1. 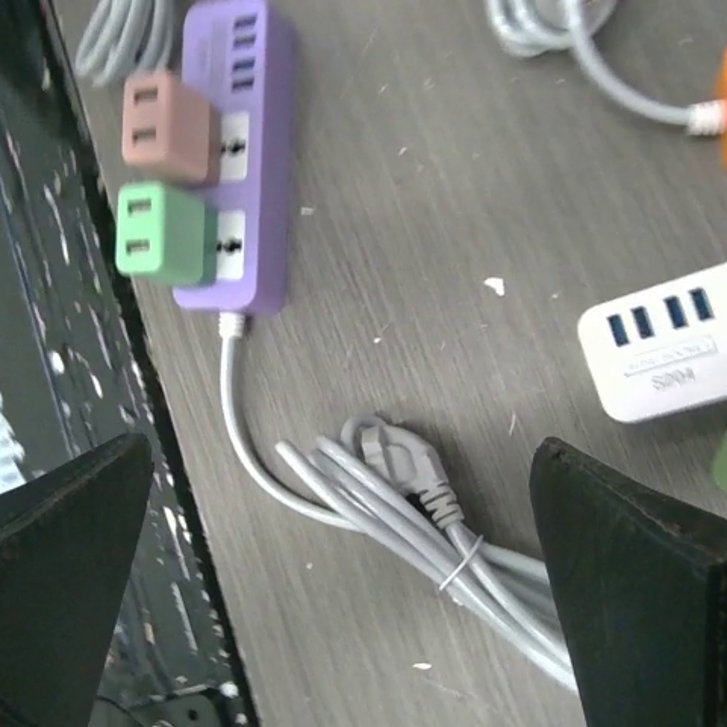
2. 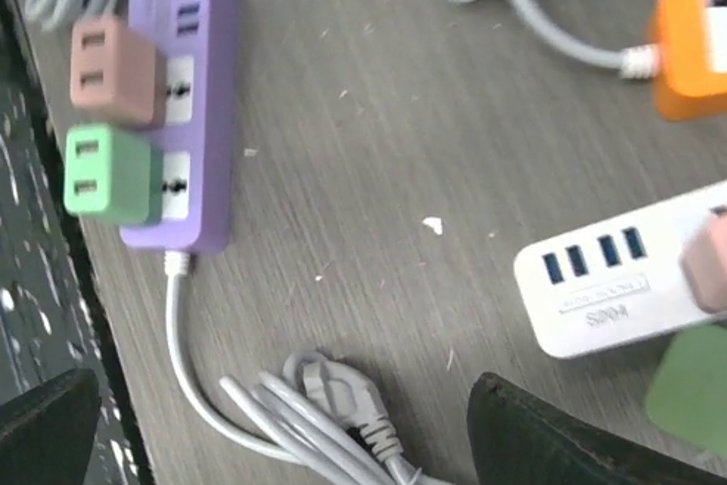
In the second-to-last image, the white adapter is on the right.
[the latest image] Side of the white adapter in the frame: right.
